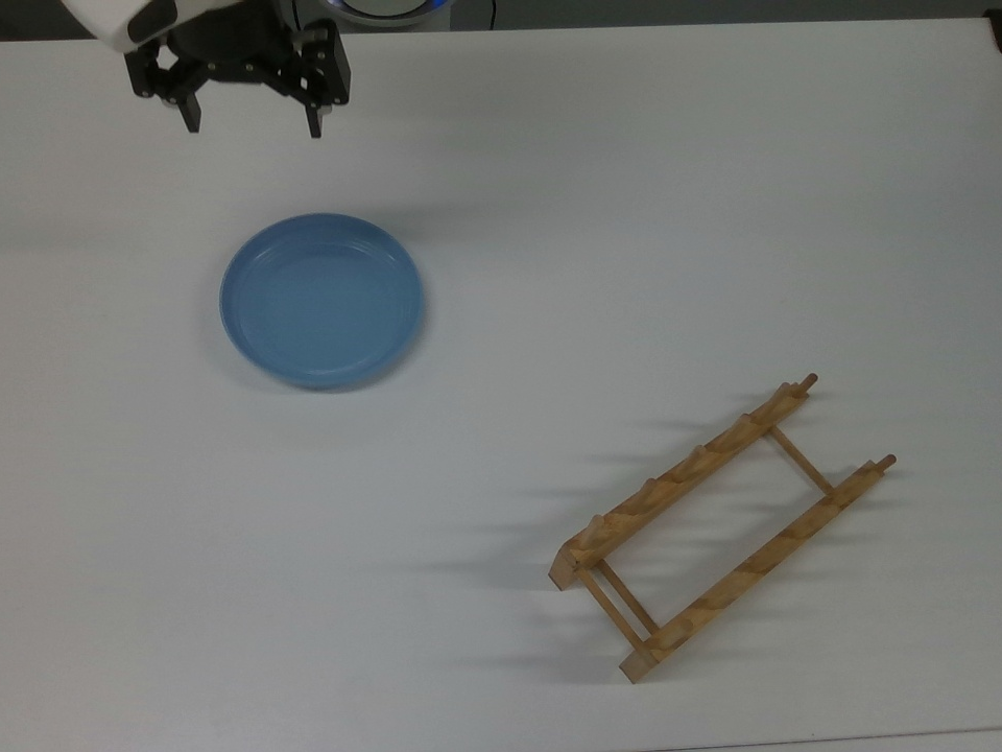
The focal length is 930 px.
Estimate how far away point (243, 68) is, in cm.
62.7
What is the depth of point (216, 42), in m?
0.58
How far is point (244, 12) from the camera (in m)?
0.56
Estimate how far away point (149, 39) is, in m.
0.62
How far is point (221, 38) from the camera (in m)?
0.58
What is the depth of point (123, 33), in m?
0.52
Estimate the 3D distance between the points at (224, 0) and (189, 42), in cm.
5.5
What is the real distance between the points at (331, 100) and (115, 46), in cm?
18.0
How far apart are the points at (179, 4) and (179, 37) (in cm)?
6.0
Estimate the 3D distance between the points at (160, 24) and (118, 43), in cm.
2.6
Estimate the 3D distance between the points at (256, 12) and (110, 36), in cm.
9.8
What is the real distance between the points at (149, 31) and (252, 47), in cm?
7.8
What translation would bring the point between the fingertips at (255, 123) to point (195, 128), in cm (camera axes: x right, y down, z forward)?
-4.3, 0.7, -0.9
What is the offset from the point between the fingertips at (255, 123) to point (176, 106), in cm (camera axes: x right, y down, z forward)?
-5.1, -0.5, -3.0
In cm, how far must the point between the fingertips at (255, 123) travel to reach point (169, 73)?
7.3
